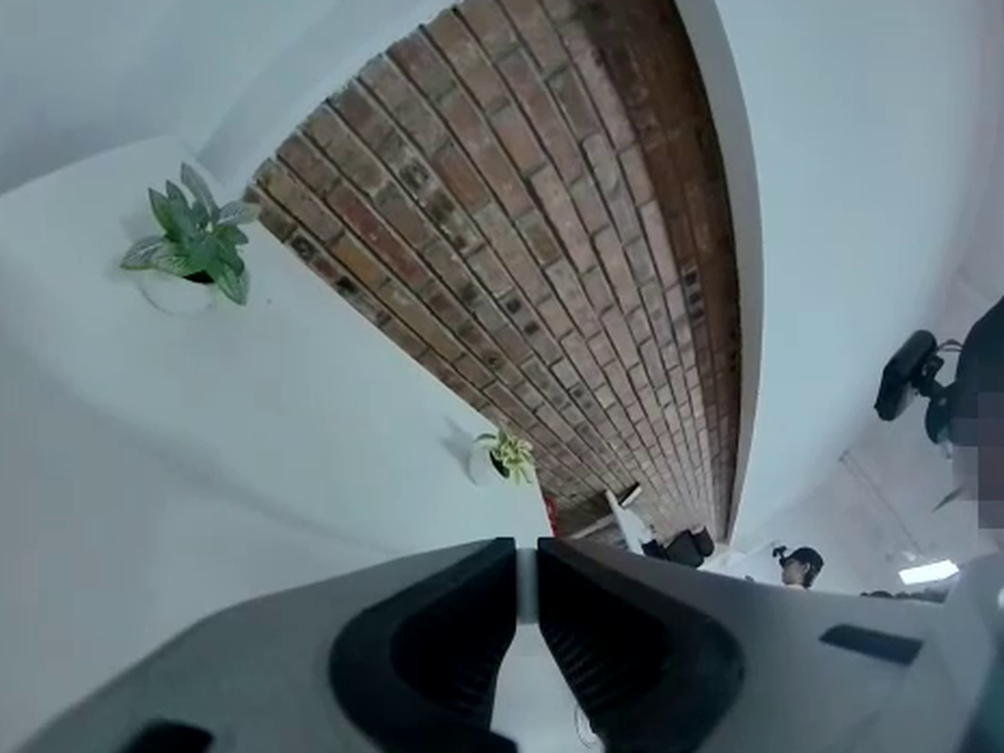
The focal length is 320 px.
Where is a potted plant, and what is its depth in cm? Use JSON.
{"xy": [502, 456], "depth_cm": 41.4}
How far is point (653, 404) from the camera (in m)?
1.09
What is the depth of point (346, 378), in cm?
32.2
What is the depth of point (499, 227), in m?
0.57
